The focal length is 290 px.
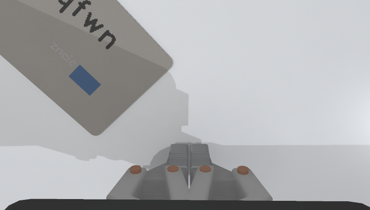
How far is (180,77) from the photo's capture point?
13.2 centimetres

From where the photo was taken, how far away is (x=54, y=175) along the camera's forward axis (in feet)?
0.484

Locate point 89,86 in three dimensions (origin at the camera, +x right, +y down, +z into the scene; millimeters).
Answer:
(-44, -8, 132)

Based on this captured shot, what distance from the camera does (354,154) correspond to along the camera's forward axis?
0.482 ft

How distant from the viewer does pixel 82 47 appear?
0.126m

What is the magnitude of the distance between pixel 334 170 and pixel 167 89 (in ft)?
0.317

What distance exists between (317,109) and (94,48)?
0.353 feet

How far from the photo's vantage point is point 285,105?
0.451 ft

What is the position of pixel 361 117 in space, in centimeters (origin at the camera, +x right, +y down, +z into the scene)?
(8.6, 0.6, 14.0)

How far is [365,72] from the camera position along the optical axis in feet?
0.437

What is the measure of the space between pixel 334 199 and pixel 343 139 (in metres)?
0.036

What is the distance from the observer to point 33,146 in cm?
14.2

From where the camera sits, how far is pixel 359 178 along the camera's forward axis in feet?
0.497

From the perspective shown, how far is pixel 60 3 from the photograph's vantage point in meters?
0.120

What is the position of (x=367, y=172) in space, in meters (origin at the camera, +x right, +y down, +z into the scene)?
(0.095, 0.035, 0.150)
